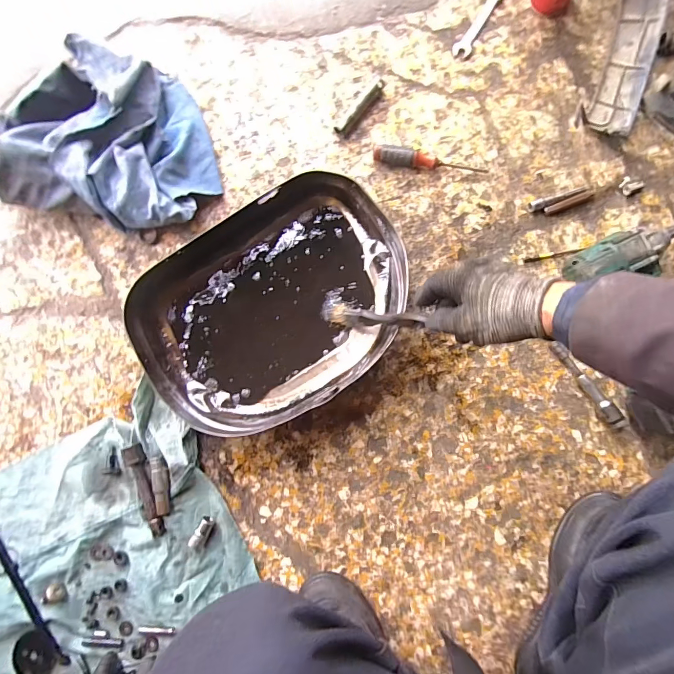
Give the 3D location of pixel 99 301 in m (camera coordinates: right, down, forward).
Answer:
(-0.358, -0.053, 0.589)

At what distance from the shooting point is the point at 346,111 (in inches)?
22.70

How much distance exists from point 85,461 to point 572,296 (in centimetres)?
63.3

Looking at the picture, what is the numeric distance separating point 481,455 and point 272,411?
28.9 centimetres

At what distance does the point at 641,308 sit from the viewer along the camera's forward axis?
0.842 ft

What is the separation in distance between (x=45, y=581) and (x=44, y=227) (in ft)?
1.71

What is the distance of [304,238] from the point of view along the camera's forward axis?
1.817 feet

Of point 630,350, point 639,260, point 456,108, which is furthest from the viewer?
point 456,108

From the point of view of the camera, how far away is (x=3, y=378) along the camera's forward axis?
586mm

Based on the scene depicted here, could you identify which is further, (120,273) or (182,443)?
(120,273)

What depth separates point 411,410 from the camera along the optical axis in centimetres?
53.8

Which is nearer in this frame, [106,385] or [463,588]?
[463,588]

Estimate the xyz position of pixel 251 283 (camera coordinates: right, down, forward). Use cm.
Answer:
(-12.2, -7.6, 55.6)

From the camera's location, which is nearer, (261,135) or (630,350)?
(630,350)

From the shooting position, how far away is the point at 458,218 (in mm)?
558

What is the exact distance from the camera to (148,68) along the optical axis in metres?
0.55

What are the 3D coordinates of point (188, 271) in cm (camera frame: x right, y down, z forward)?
(-20.7, -9.1, 54.3)

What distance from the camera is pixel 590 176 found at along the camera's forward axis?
551 millimetres

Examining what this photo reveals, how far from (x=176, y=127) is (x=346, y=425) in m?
0.49

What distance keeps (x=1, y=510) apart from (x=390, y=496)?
563mm

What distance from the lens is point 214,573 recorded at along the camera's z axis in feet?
1.75

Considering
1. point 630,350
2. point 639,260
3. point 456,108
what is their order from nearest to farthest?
point 630,350 → point 639,260 → point 456,108

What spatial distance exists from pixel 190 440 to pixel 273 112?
0.49 metres
